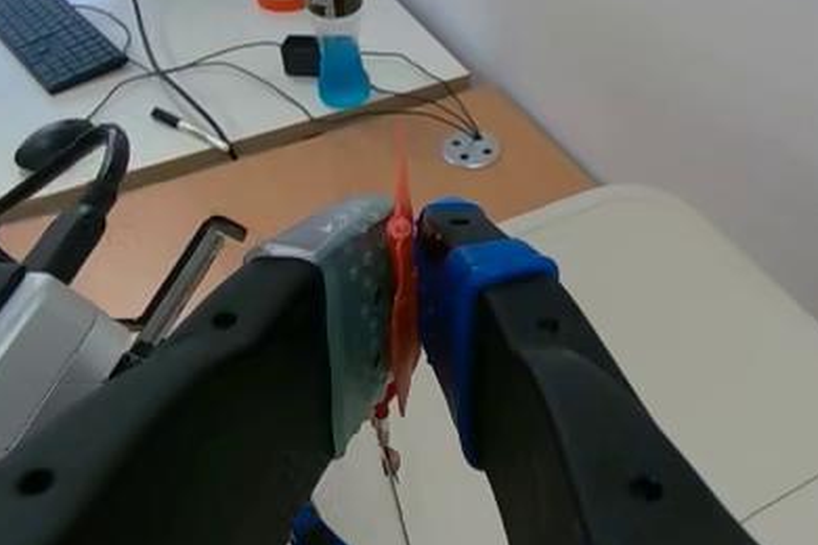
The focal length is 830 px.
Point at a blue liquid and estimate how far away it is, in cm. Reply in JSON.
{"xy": [345, 89], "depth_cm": 109.1}
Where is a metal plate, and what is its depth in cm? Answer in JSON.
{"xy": [466, 151], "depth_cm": 103.3}
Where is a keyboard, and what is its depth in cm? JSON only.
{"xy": [51, 38], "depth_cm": 118.4}
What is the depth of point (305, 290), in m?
0.10
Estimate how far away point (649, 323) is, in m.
0.55
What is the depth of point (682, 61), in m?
0.79
